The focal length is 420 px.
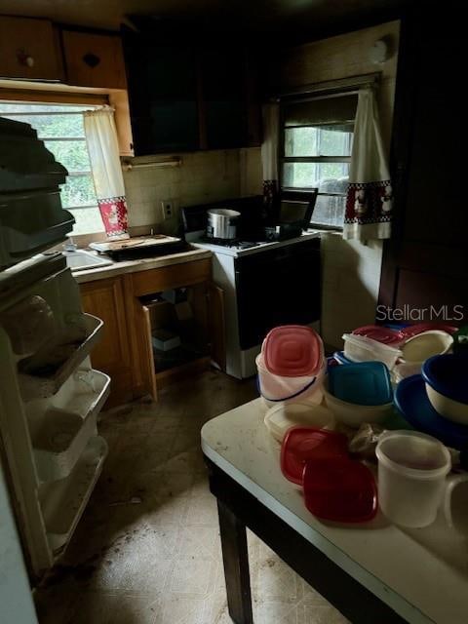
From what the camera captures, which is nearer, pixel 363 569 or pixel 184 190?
pixel 363 569

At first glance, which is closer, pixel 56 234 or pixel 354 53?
pixel 56 234

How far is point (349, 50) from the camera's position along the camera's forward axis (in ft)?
9.05

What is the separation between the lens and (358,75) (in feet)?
8.96

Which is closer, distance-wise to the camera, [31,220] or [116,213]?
[31,220]

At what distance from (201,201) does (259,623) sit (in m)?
2.82

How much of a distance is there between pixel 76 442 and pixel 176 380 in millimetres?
1480

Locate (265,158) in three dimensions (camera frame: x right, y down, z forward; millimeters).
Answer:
(247, -1198, 3312)

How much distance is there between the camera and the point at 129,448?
7.66 ft

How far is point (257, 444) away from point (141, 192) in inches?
98.0

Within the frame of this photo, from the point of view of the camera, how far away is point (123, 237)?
2.96 metres

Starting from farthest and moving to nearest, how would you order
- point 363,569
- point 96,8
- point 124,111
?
1. point 124,111
2. point 96,8
3. point 363,569

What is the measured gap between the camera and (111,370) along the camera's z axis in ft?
8.58

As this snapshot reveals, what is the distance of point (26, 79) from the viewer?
7.22 ft

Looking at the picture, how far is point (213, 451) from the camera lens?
1.02 metres

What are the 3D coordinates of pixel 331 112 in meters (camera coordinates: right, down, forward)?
(0.69, -1.41, 3.01)

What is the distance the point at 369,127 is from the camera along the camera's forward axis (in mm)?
2660

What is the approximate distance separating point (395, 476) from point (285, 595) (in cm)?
102

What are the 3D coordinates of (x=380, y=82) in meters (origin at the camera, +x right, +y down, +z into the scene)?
(0.92, -1.43, 2.65)

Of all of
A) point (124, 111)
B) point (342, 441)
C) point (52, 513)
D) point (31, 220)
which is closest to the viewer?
point (342, 441)

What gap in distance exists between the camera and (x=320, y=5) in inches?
90.9

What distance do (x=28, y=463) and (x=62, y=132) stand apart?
2.23 metres

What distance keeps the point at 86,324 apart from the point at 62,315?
10 cm
